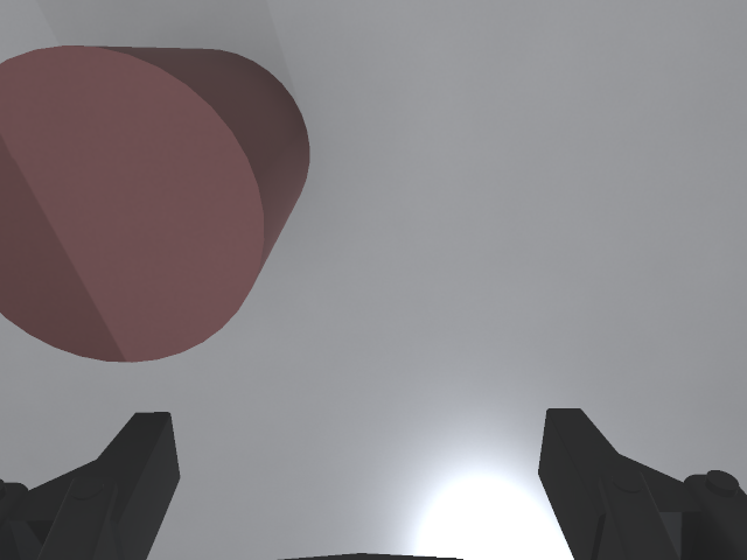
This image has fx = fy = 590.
How far into the scene is the cylinder, counting from the camera in cm? -> 9.4 cm.
Does point <734, 160> lie closer than 20 cm to the tips of the claw? (Y/N) -> Y
How far the fingers are from point <120, 41> in cm? -> Close to 11.9 cm.
